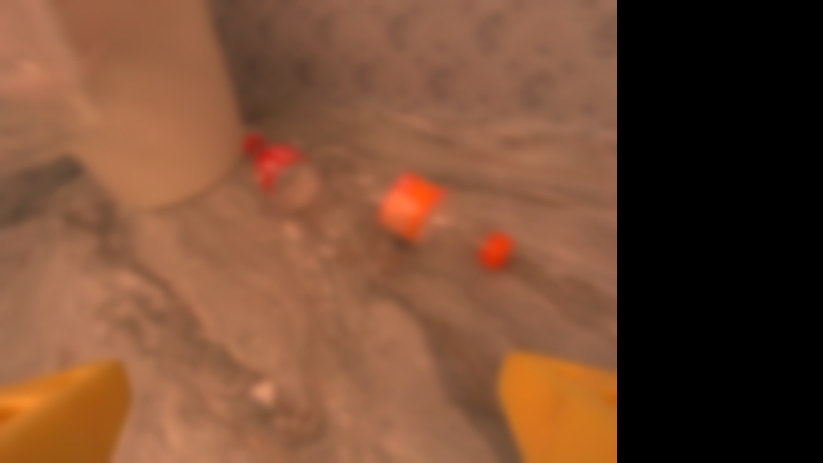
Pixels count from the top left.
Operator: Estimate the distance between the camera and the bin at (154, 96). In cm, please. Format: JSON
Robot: {"value_cm": 41}
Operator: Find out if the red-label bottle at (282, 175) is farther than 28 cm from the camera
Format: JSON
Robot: {"value": true}
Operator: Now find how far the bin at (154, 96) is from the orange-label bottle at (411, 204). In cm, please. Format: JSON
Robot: {"value_cm": 29}
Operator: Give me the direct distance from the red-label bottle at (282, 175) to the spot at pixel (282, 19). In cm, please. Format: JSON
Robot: {"value_cm": 32}
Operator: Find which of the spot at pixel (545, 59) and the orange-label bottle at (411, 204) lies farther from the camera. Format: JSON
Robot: {"value": "spot at pixel (545, 59)"}
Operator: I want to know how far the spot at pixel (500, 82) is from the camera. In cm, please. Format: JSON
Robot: {"value_cm": 46}
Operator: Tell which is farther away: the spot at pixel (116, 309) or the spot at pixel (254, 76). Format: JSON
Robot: {"value": "spot at pixel (254, 76)"}
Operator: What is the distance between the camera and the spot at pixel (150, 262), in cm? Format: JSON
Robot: {"value_cm": 44}
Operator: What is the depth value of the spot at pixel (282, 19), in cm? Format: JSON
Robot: {"value_cm": 58}
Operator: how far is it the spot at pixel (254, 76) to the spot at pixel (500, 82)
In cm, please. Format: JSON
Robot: {"value_cm": 43}
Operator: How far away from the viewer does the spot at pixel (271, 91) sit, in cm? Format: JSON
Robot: {"value_cm": 70}
